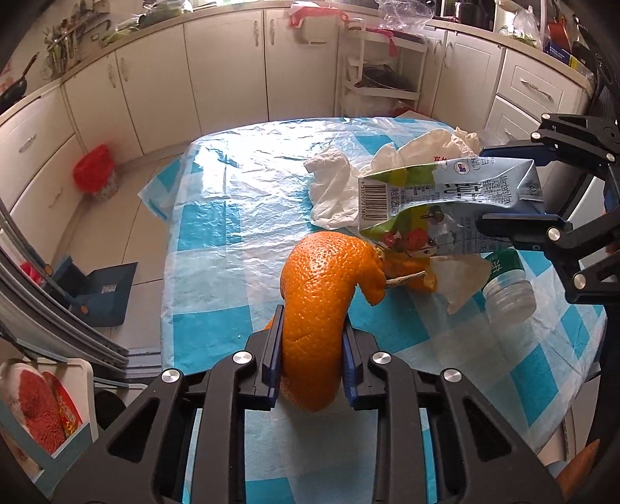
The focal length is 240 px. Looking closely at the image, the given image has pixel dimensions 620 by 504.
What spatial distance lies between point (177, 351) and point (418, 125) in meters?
0.485

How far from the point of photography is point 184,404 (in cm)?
6.0

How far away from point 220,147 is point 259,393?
30.2cm

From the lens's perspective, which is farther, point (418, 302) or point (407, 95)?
point (407, 95)

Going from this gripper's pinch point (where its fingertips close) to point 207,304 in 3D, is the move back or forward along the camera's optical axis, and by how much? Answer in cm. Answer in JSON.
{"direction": "forward", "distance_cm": 2.2}

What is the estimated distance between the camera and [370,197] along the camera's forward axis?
0.154 metres

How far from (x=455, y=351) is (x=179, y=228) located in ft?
0.805

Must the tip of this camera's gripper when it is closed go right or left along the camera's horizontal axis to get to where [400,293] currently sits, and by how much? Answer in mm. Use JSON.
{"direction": "right", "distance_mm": 67}

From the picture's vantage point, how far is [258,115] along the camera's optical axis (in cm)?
109.5

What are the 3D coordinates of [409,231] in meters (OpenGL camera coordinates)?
(0.064, 0.013, -0.142)

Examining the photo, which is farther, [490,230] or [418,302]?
[418,302]

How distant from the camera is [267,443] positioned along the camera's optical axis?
0.099m

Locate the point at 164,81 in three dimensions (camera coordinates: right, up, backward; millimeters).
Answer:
(-695, 823, -767)

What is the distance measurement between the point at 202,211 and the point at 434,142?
8.63 inches

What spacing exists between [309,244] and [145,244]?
867mm

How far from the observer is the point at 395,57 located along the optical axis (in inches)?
35.83

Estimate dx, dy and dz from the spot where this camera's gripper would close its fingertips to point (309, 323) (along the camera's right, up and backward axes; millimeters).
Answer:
(0, 6, 35)

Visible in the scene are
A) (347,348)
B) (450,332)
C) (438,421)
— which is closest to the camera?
(438,421)

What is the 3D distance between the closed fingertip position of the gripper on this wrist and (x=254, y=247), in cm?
8.0

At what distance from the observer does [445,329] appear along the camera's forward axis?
145 mm

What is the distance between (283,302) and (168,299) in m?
0.086

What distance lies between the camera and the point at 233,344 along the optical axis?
13.7cm

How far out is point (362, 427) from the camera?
0.348ft

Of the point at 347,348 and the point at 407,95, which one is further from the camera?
the point at 407,95

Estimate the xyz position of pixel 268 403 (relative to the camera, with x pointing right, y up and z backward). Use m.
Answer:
(-0.013, -0.049, -0.066)

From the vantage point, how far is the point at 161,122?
930mm

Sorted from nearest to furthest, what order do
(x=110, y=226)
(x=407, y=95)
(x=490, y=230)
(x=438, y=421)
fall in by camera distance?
(x=438, y=421) → (x=490, y=230) → (x=110, y=226) → (x=407, y=95)
